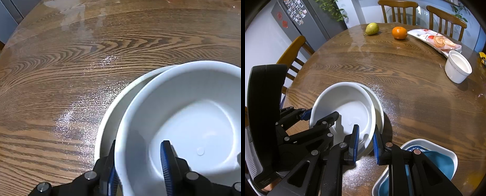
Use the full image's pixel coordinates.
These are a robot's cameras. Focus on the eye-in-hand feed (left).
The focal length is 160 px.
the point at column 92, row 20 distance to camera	271 millimeters
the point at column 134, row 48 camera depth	218 millimeters
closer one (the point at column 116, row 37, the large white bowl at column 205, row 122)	the large white bowl at column 205, row 122
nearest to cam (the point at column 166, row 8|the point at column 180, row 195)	the point at column 180, row 195
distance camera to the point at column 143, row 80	127 millimeters
